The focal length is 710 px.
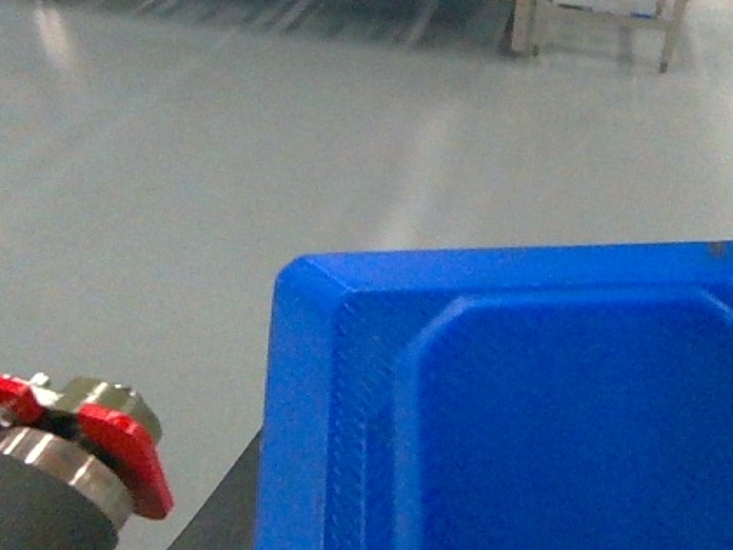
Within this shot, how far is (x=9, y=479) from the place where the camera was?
1.236 ft

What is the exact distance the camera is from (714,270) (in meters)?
0.063

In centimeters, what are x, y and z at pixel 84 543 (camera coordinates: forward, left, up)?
(38.5, 14.4, -13.9)

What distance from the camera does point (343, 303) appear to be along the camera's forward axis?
0.210 ft

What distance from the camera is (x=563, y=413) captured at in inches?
2.37

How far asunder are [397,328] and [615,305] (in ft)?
0.063

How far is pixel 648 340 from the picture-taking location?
0.061 meters

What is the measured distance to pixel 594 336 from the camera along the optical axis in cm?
6.1

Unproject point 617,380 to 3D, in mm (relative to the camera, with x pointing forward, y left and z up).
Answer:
(61, -22, -9)

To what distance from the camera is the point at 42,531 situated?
370 mm

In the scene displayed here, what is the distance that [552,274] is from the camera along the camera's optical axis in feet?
0.205

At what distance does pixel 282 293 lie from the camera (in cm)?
6.9

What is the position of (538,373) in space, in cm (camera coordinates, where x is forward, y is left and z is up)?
(6.0, -1.5, -0.9)

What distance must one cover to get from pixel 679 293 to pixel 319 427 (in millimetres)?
34

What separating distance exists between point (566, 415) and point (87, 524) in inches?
15.04
